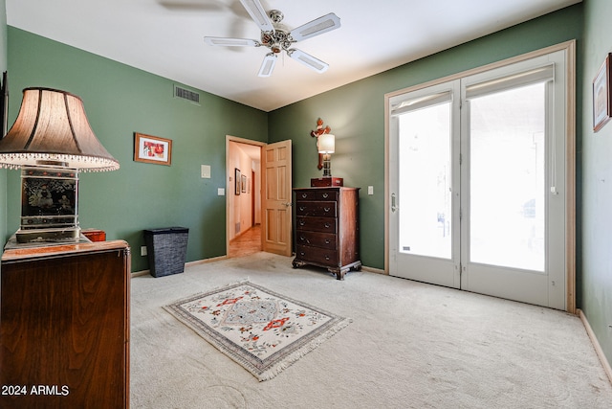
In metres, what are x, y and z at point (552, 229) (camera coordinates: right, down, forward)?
(2.19, 0.22, 2.33)

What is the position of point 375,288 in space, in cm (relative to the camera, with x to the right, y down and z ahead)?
(77, 93, 290)

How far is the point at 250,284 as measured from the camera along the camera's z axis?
2.98m

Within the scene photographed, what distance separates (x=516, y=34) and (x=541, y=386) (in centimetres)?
292

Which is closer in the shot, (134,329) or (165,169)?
(134,329)

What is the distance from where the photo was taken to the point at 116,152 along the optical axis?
3.21 metres

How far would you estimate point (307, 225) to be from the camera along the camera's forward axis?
3648 mm

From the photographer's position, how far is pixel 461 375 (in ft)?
4.80

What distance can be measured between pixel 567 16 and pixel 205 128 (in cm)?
426

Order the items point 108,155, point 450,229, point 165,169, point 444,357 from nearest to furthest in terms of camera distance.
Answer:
point 108,155
point 444,357
point 450,229
point 165,169

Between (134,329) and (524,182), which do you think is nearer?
(134,329)

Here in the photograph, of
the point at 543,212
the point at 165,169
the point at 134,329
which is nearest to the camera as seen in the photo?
the point at 134,329

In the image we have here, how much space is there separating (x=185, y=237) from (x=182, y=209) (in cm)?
48

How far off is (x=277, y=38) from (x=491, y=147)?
236 cm

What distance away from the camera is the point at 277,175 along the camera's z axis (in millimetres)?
4723

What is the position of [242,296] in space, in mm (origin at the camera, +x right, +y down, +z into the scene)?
(-632, 912, 2609)

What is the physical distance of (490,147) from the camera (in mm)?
2668

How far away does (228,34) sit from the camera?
2.73 meters

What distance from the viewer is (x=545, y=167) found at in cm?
236

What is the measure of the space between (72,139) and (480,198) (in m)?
3.22

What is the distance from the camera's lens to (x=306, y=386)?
1.39 m

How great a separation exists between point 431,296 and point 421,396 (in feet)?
4.97
